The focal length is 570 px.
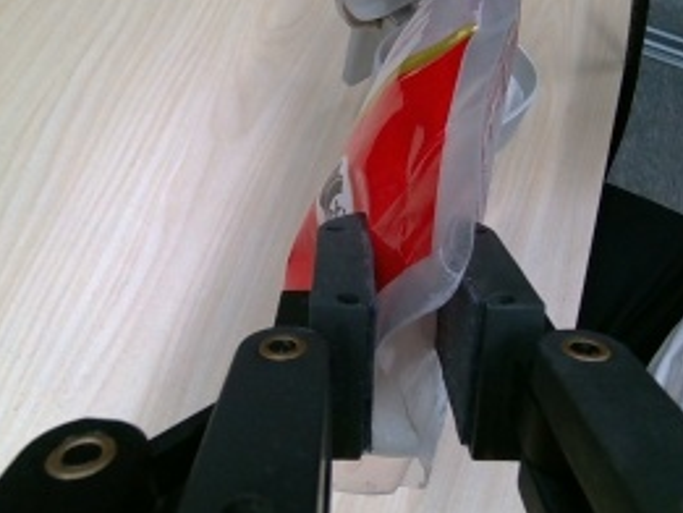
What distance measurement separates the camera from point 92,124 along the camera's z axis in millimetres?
379

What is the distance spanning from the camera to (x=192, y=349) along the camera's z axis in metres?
0.33

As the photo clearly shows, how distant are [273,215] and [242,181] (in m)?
0.03

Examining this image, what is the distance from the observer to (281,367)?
0.07 metres

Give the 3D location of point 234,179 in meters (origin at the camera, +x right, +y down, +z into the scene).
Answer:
(-0.069, -0.050, 0.370)

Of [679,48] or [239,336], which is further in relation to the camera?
[679,48]

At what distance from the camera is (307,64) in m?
0.41

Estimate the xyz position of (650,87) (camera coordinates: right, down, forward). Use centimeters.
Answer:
(66.5, -36.4, 119.7)

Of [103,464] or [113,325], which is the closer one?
[103,464]

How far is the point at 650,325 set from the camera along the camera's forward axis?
41.7 centimetres

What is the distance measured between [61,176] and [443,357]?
331 mm

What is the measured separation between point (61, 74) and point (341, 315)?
1.259 feet

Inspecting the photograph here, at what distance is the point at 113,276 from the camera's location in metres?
0.34

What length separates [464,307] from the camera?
0.09 metres

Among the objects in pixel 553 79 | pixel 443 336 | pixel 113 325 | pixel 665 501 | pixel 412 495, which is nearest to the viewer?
pixel 665 501

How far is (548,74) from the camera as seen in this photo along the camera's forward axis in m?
0.42

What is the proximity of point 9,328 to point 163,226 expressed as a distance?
0.10 m

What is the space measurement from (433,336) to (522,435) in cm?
3.4

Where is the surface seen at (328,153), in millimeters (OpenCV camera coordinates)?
(-8, -69, 381)

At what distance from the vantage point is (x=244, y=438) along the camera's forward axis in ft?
0.20

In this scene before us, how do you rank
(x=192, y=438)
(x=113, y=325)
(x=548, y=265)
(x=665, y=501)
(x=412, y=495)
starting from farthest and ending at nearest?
(x=548, y=265) → (x=113, y=325) → (x=412, y=495) → (x=192, y=438) → (x=665, y=501)

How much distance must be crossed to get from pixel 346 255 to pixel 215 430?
0.04 meters

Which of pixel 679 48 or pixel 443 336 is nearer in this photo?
pixel 443 336
